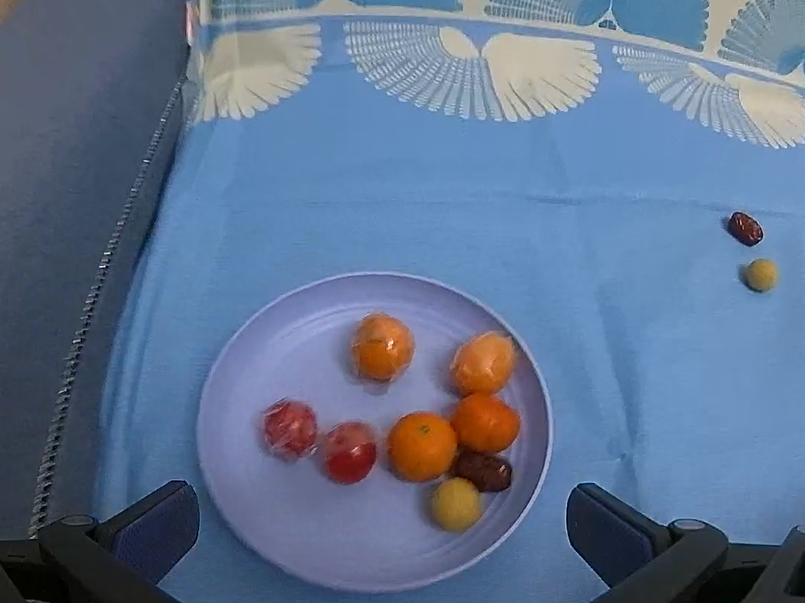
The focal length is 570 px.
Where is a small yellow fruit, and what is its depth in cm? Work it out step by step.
Location: (454, 505)
Edge pixels: (436, 524), (474, 486)
Size in pixels = √((474 − 436)² + (524 − 486)²) = 54 px
True size ≈ 2.9 cm
Depth = focal length × true size ÷ size in pixels = 570 × 2.9 ÷ 54 = 30.6 cm
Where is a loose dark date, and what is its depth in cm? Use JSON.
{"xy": [746, 228], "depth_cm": 40.4}
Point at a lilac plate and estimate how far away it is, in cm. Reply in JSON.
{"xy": [266, 368], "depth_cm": 34.6}
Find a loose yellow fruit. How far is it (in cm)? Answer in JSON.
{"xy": [759, 274], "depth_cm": 38.0}
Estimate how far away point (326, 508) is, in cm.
30.4
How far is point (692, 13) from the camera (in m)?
0.516
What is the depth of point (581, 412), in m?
0.338
